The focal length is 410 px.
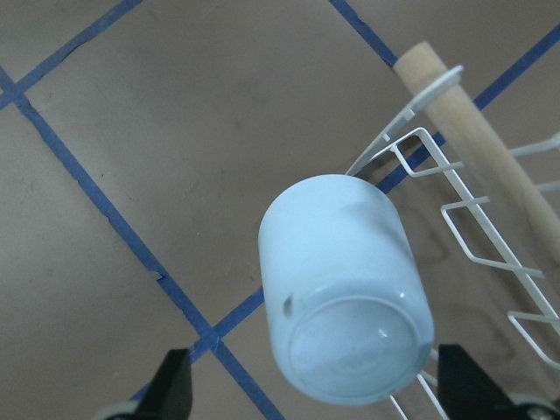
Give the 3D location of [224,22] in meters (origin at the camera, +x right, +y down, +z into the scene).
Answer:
(-0.045, -0.147, 0.318)

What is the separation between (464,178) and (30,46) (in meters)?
0.347

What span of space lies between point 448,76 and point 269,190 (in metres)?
0.187

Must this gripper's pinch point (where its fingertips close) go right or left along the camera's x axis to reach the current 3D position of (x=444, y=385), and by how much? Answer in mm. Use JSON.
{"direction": "right", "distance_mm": 44}

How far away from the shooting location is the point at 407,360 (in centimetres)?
14.1

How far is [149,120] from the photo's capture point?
30.8cm

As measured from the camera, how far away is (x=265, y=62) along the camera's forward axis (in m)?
0.315

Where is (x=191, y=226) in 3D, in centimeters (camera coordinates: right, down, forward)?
(-6.6, 1.2, 29.9)

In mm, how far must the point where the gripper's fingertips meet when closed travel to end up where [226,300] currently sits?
142

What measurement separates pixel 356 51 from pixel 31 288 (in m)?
0.300

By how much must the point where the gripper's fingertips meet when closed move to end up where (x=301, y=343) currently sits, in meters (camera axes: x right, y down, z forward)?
(-0.005, -0.012, -0.022)

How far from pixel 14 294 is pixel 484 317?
33.8cm

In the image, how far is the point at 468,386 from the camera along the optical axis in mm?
121

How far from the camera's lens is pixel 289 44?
317 millimetres

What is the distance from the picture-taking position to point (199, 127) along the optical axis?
308 mm

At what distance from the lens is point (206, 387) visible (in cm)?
28.5

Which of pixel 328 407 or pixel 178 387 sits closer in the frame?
pixel 178 387

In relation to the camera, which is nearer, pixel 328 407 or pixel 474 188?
pixel 328 407

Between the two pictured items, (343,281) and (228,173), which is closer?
(343,281)

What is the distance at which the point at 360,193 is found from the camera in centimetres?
18.6

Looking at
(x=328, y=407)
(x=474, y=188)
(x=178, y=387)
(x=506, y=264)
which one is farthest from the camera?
(x=474, y=188)

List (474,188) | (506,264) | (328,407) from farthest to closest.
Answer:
(474,188) > (328,407) > (506,264)

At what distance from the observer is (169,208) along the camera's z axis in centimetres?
30.0

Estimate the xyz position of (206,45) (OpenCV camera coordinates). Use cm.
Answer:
(-5.8, -12.8, 31.6)

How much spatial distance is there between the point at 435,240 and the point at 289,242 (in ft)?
0.578

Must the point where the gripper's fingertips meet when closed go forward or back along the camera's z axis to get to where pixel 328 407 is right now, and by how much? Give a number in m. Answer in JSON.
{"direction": "forward", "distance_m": 0.124}

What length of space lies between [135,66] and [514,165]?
0.279 metres
